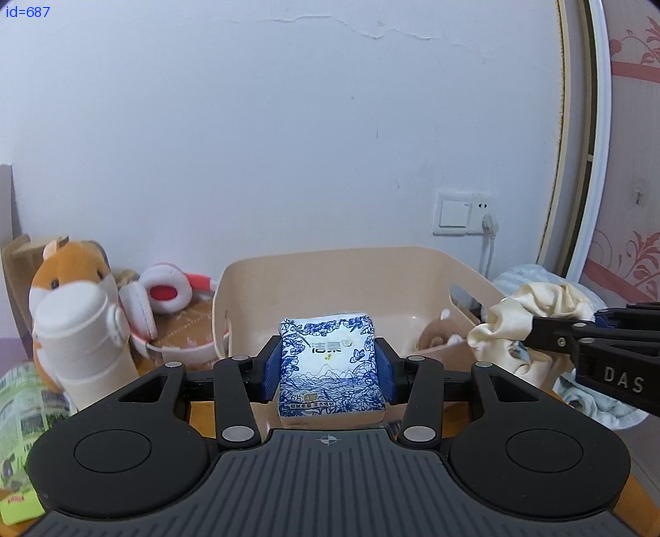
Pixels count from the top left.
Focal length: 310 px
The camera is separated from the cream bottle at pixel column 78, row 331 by five inches.
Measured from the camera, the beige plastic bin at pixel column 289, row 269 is fifteen inches away.
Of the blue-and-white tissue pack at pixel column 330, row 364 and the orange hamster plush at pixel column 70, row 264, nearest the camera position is the blue-and-white tissue pack.
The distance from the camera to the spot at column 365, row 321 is six inches.
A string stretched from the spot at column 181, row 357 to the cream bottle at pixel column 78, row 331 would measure eight inches.
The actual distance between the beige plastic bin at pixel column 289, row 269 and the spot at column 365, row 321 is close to ten inches.
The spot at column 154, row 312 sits seventeen inches from the camera.
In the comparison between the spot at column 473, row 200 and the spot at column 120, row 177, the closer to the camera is the spot at column 120, row 177.
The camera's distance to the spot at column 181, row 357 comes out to thirteen inches.
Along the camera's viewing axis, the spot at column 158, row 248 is seventeen inches out.
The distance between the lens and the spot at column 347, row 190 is nineteen inches.
